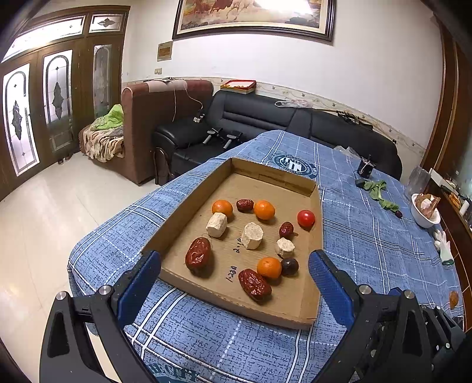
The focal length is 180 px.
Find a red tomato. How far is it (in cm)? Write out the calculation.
Position in the image: (305, 218)
Edges: (306, 209), (306, 228)
Size in pixels = 228 - 209 = 19 px
Physical size ≈ 3.2 cm
Distance from the camera = focal length * physical size / size in pixels = 180 * 3.2 / 19 = 30.3 cm
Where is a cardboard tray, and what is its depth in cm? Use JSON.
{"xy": [292, 305], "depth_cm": 18.7}
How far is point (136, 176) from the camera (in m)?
1.492
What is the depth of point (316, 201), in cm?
33.3
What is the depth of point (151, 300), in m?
0.159
